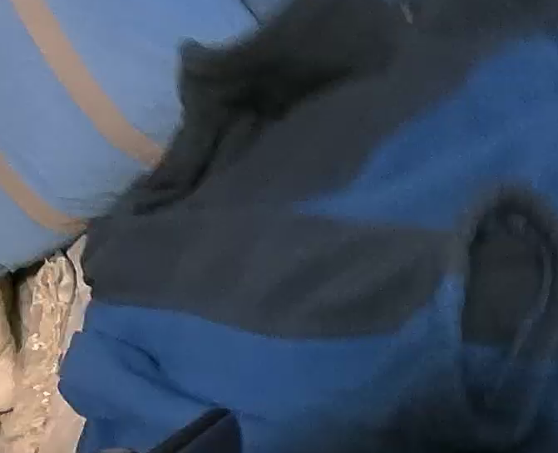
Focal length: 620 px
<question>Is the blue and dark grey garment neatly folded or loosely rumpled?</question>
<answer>loosely rumpled</answer>
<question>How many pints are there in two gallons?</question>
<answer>16 pints</answer>
<question>what is distance of the point at x=294, y=309 to the camera
Measure in centimeters.</question>
<answer>About 32.5cm from the camera.</answer>
<question>The fleece jacket at pixel x=509, y=291 closer than the point at x=70, y=225?</question>
<answer>Yes.</answer>
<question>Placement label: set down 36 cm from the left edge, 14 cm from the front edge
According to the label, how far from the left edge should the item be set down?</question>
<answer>36 cm</answer>
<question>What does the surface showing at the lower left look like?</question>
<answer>crinkled beige fabric</answer>
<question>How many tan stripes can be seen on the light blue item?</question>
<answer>two</answer>
